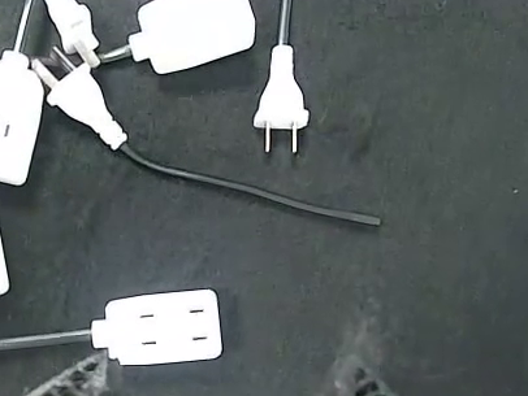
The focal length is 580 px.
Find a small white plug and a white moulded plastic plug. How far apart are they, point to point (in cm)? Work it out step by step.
Small white plug: pixel (284, 112), depth ≈ 27.5 cm
White moulded plastic plug: pixel (202, 22), depth ≈ 26.5 cm
Offset in the image plane ≈ 5.4 cm
Depth offset = 27.5 − 26.5 = 1.0 cm
Straight-line distance = √(offset in the image plane² + depth offset²) = √(5.4² + 1.0²) = 5.5 cm
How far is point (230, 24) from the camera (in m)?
0.264
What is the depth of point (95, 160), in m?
0.277
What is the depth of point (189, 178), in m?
0.277
